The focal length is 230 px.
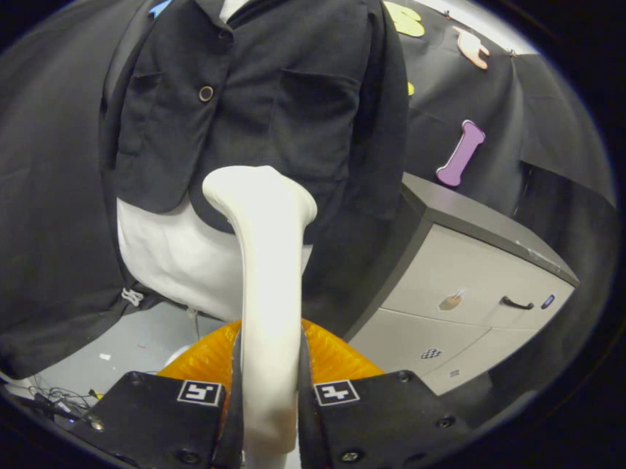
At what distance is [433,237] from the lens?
250mm

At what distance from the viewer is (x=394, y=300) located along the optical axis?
0.975 feet

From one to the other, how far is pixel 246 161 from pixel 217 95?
0.108m

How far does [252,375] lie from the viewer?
0.288 ft

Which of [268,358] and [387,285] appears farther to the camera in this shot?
[387,285]

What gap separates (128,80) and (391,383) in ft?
1.673

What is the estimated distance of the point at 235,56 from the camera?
0.195 metres

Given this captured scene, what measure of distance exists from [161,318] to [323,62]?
144.4 cm

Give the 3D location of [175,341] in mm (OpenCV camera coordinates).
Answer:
(-687, 659, 946)

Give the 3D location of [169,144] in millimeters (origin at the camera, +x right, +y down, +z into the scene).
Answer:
(-185, -138, 244)

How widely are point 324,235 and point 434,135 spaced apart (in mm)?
658

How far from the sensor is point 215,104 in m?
0.223

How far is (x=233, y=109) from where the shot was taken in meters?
0.230

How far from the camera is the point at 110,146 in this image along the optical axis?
257 mm

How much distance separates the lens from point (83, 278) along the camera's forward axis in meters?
0.689

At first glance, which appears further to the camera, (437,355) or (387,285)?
(437,355)
